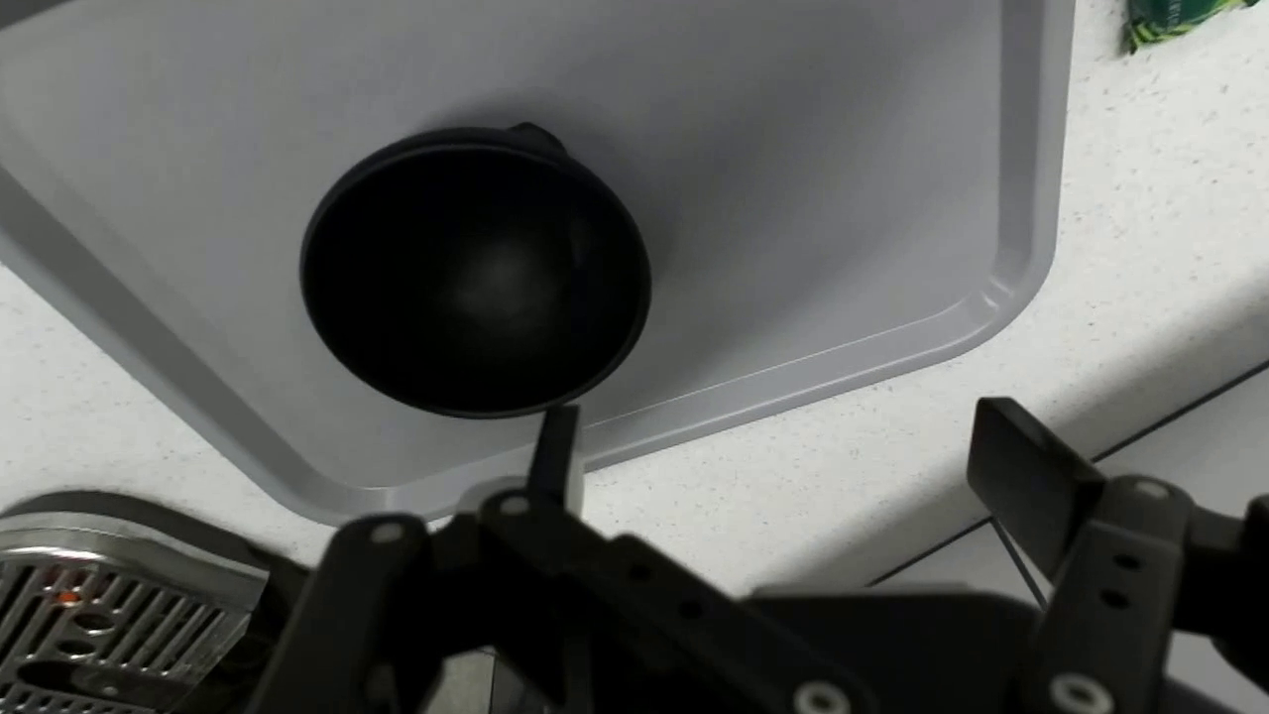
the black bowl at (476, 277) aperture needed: 12cm.
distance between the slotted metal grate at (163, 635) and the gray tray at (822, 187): 43cm.
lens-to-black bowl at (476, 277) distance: 28cm.
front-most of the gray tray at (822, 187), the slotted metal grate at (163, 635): The gray tray.
